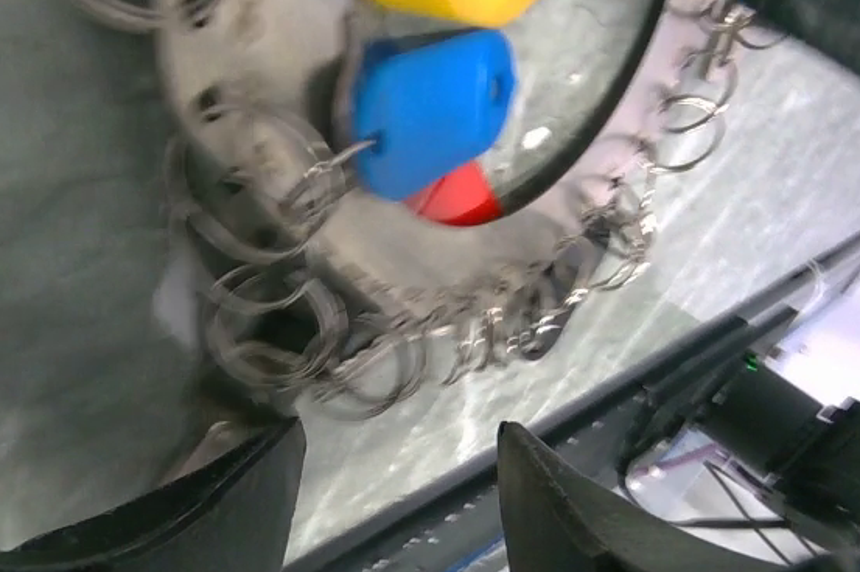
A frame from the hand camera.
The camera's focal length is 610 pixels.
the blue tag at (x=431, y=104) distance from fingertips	7.8 cm
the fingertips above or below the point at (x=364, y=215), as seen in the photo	below
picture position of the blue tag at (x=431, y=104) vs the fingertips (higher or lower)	higher
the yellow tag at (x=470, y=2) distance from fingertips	9.3 cm
